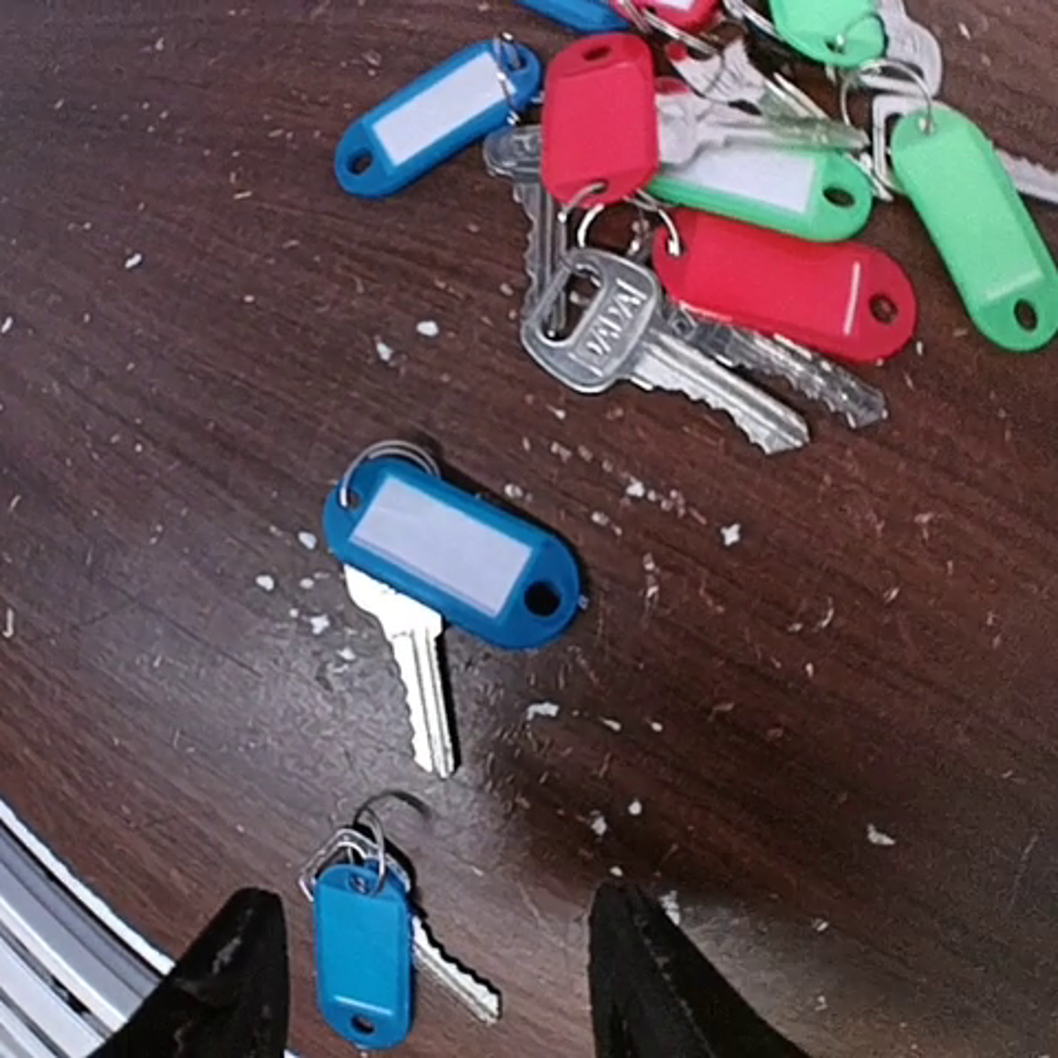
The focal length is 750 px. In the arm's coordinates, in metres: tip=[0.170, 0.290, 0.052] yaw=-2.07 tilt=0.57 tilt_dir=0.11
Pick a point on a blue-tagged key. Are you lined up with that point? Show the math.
Blue-tagged key: pixel (360, 953)
Where the gripper would land: (515, 822)
Gap right in the image ≈ -0.032 m
Gap up in the image ≈ -0.033 m
Image right, in the arm's axes = (cos(yaw), sin(yaw)) = (cos(-2.07), sin(-2.07)) = (-0.479, -0.878)
Image up, in the arm's axes = (-sin(yaw), cos(yaw)) = (0.878, -0.479)
Move = gap right · image right + gap up · image up = -0.032 · (-0.479, -0.878) + (-0.033) · (0.878, -0.479) = (-0.014, 0.044) m
New position = tip + move = (0.170, 0.290) + (-0.014, 0.044) = (0.156, 0.334) m
Distance to move = √((-0.014)² + 0.044²) = 0.046 m
Lined up (within 0.02 m)? 0.046 ≥ 0.02, so no
